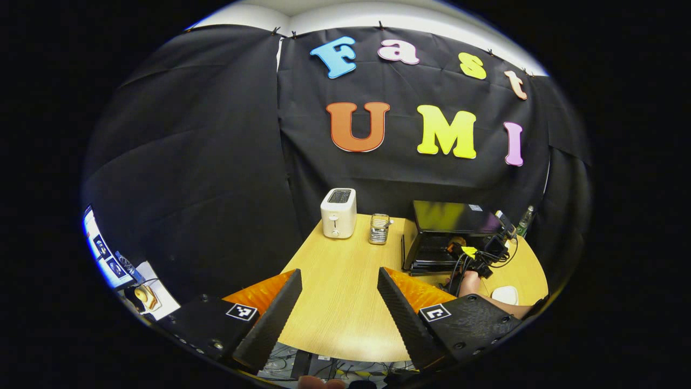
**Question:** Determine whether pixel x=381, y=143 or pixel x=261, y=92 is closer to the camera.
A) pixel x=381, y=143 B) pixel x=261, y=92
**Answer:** B) pixel x=261, y=92

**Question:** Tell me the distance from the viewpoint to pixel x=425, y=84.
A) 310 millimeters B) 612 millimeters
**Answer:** B) 612 millimeters

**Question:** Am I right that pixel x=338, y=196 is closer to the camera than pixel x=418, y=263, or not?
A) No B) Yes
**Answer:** A) No

